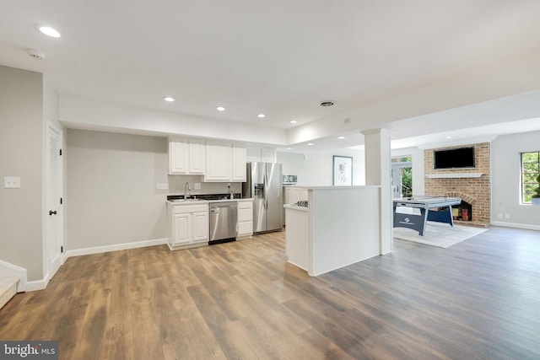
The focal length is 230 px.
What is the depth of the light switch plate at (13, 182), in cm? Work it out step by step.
Edge pixels: (4, 182), (20, 182)
Actual size ≈ 19.0 cm
Size in the image = 20 − 4 = 16 px
Depth = focal length × actual size ÷ size in the image = 230 × 19.0 ÷ 16 = 273.1 cm
